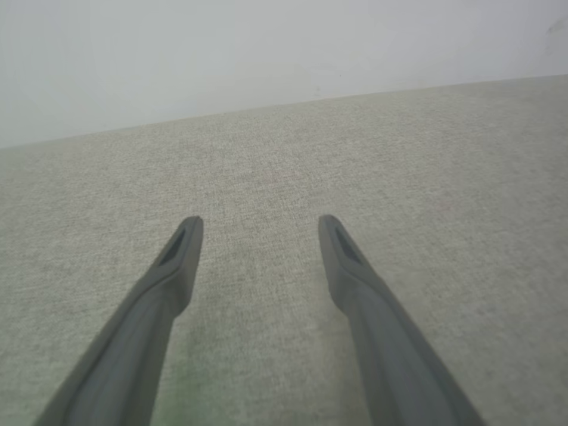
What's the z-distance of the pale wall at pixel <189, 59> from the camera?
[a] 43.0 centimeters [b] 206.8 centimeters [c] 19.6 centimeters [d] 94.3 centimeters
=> [a] 43.0 centimeters
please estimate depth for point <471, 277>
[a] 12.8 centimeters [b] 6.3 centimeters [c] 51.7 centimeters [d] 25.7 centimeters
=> [a] 12.8 centimeters
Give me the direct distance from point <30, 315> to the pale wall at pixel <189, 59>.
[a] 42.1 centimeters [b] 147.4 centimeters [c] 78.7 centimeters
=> [a] 42.1 centimeters
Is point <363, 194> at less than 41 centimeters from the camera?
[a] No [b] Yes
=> [b] Yes
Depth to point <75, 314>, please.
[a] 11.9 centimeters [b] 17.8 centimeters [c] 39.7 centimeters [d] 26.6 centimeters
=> [a] 11.9 centimeters
